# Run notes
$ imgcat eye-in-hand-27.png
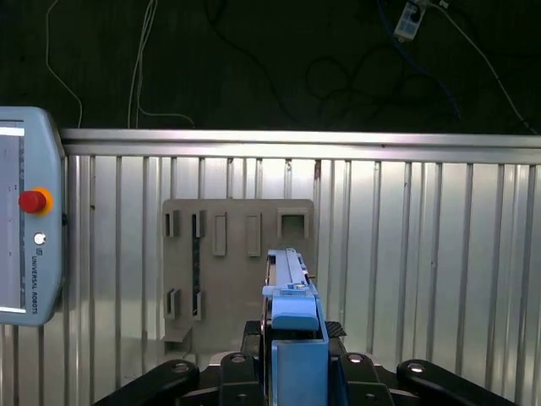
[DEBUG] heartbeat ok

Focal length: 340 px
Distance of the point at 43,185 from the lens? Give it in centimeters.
Approx. 43.7 cm.

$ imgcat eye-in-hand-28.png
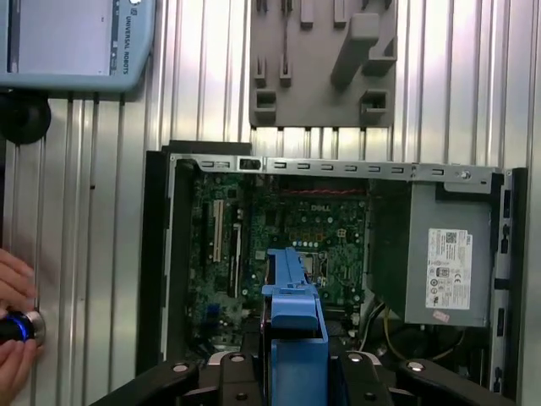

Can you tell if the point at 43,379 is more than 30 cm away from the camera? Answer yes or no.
Yes.

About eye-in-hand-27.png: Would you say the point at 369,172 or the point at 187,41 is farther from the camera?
The point at 187,41.

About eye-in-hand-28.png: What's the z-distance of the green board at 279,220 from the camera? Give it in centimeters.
Approx. 47.5 cm.

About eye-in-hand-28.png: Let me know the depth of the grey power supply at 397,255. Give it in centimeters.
Approx. 36.0 cm.

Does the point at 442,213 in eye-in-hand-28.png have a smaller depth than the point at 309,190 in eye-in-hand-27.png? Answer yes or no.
Yes.

